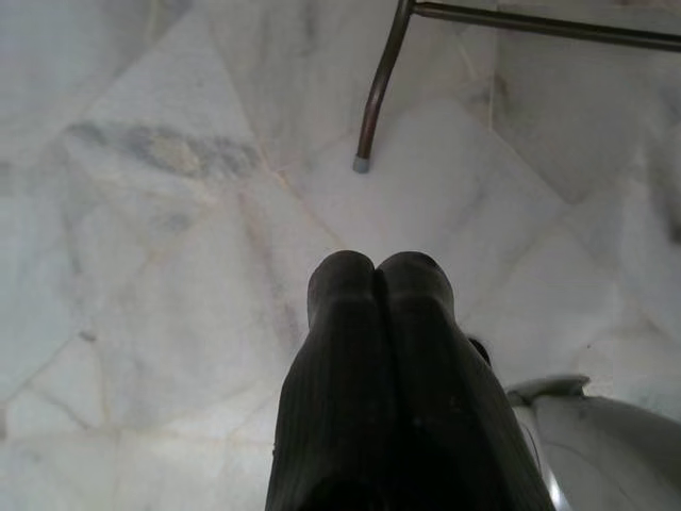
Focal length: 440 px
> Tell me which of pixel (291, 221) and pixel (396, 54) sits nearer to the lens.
pixel (396, 54)
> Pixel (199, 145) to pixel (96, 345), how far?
~32.9 centimetres
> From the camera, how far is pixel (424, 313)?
~7.0 centimetres
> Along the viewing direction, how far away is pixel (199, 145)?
~62.6 centimetres
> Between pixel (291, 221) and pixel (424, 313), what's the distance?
~53.7 centimetres
